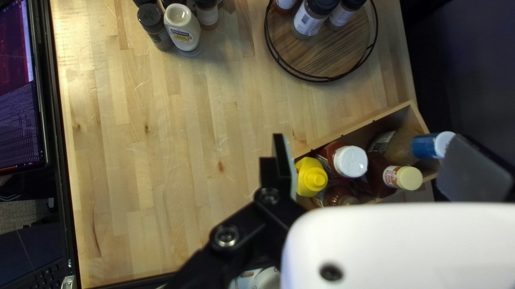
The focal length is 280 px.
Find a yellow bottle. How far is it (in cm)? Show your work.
Pixel: (312, 178)
Edges: (310, 157), (312, 196)
Size in the image = √((312 - 310)² + (196 - 157)²) = 39 px
Real size ≈ 6.8 cm
Distance from the camera = focal length × real size / size in the image = 280 × 6.8 / 39 = 48.8 cm
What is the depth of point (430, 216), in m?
0.09
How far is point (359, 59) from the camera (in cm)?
60.8
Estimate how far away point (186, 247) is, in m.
0.58
